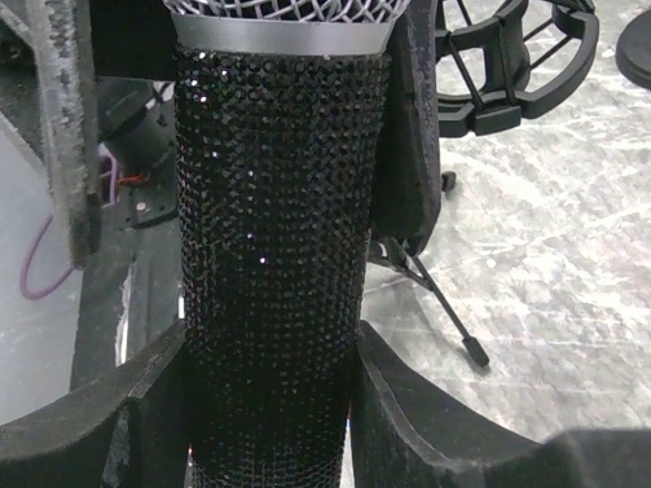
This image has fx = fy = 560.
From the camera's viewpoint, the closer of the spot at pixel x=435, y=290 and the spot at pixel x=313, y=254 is the spot at pixel x=313, y=254.
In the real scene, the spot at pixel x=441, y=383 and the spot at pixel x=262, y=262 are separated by 32cm, point to point.
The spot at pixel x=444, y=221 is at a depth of 48cm.
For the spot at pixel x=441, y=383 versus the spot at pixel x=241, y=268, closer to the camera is the spot at pixel x=241, y=268.
